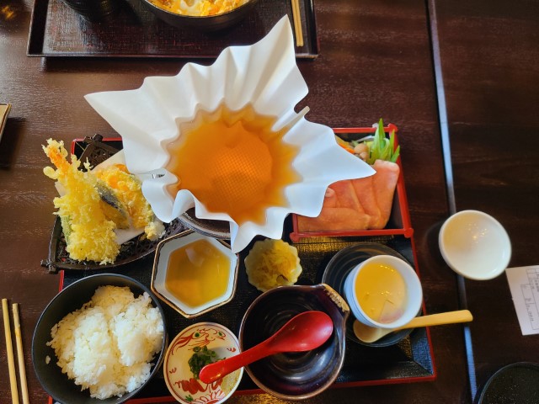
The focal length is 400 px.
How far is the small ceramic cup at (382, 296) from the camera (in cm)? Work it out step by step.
Edges: (343, 292), (422, 292)
Actual size ≈ 9.1 cm
Size in the image = 422 − 343 = 79 px
Depth = focal length × actual size ÷ size in the image = 400 × 9.1 ÷ 79 = 46.1 cm
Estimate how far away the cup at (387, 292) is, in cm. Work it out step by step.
Edges: (343, 292), (422, 292)
Actual size ≈ 9.1 cm
Size in the image = 422 − 343 = 79 px
Depth = focal length × actual size ÷ size in the image = 400 × 9.1 ÷ 79 = 46.1 cm
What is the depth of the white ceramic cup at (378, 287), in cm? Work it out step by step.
Edges: (343, 292), (422, 292)
Actual size ≈ 9.1 cm
Size in the image = 422 − 343 = 79 px
Depth = focal length × actual size ÷ size in the image = 400 × 9.1 ÷ 79 = 46.1 cm
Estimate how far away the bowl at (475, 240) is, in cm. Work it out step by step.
Edges: (438, 245), (511, 245)
Actual size ≈ 9.2 cm
Size in the image = 511 − 438 = 73 px
Depth = focal length × actual size ÷ size in the image = 400 × 9.2 ÷ 73 = 50.4 cm
